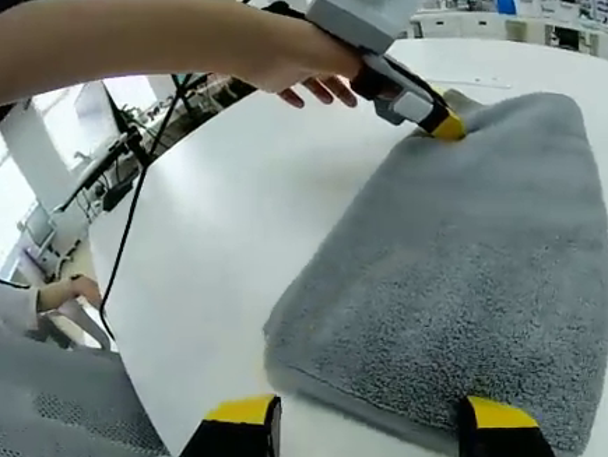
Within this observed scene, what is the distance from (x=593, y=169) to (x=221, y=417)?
0.288m

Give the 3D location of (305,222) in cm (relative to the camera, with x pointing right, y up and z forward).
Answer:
(0.1, 0.5, 24.2)

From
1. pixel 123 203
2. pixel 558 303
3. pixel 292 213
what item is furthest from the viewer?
pixel 123 203

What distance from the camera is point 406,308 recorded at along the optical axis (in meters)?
0.135

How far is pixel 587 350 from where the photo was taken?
73mm

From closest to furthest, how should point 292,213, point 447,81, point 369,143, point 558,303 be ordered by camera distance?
point 558,303 < point 292,213 < point 369,143 < point 447,81

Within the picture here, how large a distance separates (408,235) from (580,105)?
370mm

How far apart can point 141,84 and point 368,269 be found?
3.925 metres

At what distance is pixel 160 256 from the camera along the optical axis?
0.311 metres

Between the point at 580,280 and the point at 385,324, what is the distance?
108 millimetres

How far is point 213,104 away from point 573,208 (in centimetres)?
217.5

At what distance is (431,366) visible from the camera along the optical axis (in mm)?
108

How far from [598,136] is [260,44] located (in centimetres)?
34.7

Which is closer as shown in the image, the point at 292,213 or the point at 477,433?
the point at 477,433

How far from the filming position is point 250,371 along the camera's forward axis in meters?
0.159

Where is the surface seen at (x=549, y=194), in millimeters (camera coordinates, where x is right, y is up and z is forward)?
(161, 28, 146)

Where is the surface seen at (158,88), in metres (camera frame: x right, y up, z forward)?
(-1.881, 1.747, 3.066)

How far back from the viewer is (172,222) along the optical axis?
1.177 ft

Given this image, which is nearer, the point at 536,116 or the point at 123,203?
the point at 536,116

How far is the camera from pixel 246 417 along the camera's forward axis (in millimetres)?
84

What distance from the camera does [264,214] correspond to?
0.909 ft

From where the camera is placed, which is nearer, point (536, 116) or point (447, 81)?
point (536, 116)

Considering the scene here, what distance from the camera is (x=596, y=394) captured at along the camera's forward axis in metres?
0.059
